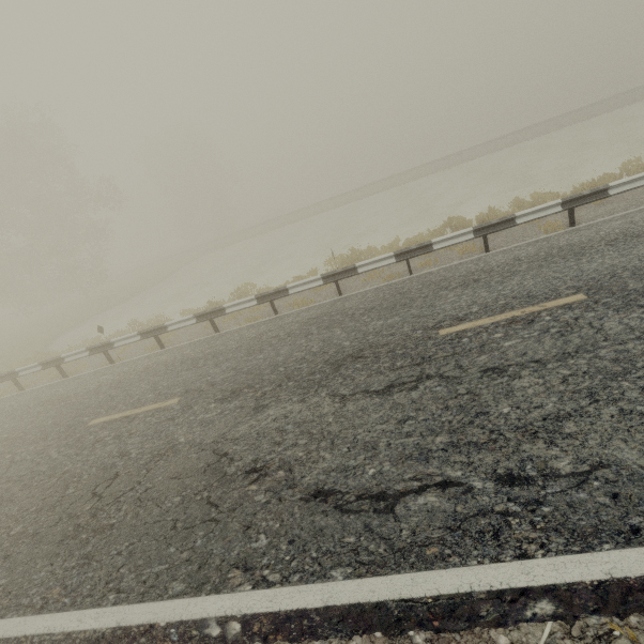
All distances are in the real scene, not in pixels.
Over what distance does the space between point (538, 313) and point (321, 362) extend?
3.60 m

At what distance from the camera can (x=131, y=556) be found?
12.9ft

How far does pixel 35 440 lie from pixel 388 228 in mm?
17481

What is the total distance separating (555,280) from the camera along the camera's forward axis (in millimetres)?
5997

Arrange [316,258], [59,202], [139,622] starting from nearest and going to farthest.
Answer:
[139,622] → [316,258] → [59,202]

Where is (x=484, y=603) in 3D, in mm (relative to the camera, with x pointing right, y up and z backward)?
(1192, -2070, -2528)

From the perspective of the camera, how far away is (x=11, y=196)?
25.4 metres

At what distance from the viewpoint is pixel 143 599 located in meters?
3.44

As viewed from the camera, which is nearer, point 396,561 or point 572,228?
point 396,561

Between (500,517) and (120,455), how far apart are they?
5733 millimetres

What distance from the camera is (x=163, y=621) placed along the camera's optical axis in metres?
3.21

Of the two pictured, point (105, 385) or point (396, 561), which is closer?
point (396, 561)

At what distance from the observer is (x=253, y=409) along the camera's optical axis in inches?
223

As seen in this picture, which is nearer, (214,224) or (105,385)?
(105,385)

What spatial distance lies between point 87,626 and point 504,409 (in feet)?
15.9

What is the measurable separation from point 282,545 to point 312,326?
16.6 feet

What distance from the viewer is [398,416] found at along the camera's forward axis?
4.36 metres

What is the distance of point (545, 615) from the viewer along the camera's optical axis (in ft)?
7.86

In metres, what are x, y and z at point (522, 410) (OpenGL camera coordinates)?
(2.23, -0.98, -3.80)

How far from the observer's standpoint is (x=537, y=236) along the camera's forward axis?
8.87 metres

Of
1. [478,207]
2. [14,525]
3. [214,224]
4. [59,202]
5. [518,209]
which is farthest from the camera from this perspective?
[214,224]
